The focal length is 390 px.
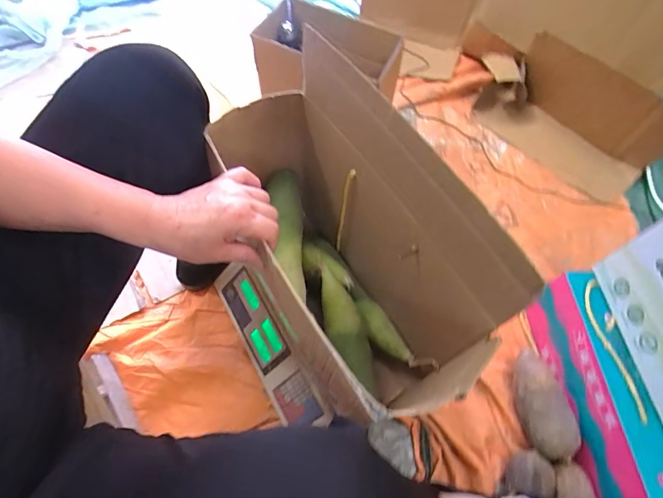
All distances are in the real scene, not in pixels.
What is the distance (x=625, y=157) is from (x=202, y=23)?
126.6 cm

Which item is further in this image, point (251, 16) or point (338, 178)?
point (251, 16)

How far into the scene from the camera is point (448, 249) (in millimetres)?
359

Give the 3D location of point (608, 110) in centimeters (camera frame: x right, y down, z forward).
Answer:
(66.5, -33.1, 92.5)

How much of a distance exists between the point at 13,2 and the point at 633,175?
5.757ft

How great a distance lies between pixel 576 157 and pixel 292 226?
865 mm

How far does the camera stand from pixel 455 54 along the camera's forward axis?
1.18m

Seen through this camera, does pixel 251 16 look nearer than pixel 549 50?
No

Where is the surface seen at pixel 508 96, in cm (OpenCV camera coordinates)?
(49.2, -42.5, 107.3)

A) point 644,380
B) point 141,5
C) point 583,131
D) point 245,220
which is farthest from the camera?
point 141,5

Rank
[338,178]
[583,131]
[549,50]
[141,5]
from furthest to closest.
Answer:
[141,5], [583,131], [549,50], [338,178]

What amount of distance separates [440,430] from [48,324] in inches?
22.46

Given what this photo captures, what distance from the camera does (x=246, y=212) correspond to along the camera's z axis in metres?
0.35

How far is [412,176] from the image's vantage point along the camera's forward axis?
1.170 ft

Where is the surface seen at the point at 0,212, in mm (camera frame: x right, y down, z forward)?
(-263, -29, 307)

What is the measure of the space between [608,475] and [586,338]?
0.632 ft

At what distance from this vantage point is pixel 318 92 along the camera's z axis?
1.467ft

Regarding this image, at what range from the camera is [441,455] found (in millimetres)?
624

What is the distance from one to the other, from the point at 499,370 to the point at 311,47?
605 mm

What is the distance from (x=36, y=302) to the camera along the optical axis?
377 millimetres

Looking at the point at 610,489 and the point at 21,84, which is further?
the point at 21,84

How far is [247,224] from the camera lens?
1.158 ft

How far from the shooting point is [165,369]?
0.64 meters
